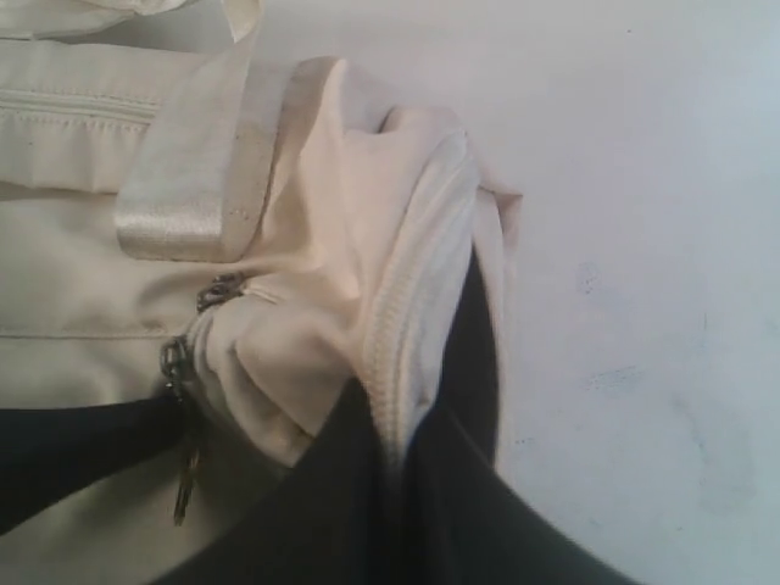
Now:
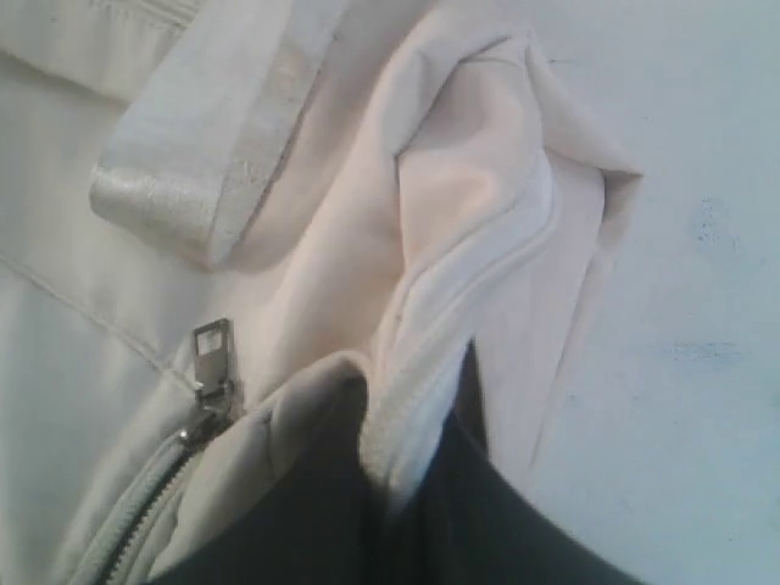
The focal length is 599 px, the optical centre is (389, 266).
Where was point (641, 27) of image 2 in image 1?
[518, 155]
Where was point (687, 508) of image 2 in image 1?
[646, 521]
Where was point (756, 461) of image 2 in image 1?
[683, 464]
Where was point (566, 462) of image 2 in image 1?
[542, 507]
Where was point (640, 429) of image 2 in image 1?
[593, 461]
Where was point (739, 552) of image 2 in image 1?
[694, 548]
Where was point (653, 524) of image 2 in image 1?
[624, 544]
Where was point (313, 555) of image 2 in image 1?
on the gripper
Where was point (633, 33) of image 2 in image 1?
[513, 159]
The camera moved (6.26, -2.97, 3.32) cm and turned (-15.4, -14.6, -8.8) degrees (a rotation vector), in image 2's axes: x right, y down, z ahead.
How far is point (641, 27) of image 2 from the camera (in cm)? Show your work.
Same point in image 1: (518, 155)
Lens distortion: small
Without the rotation = (518, 155) rotated by (15.4, 14.6, 8.8) degrees = (746, -7)
Disparity in x = 746 − 641 = 105 px
Pixels from centre = 746 − 389 = 357 px
Depth = (focal length × move right − pixels from centre × move ahead) / disparity = (599 × 6.26 − 357 × 3.32) / 105 = (3749.74 − 1185.24) / 105 = 2564.5 / 105 = 24.4 cm
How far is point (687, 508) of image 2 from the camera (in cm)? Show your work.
Same point in image 1: (646, 521)
Lens distortion: small
Without the rotation = (646, 521) rotated by (15.4, 14.6, 8.8) degrees = (784, 418)
Disparity in x = 784 − 687 = 97 px
Pixels from centre = 784 − 389 = 395 px
Depth = (focal length × move right − pixels from centre × move ahead) / disparity = (599 × 6.26 − 395 × 3.32) / 97 = (3749.74 − 1311.4) / 97 = 2438.34 / 97 = 25.1 cm
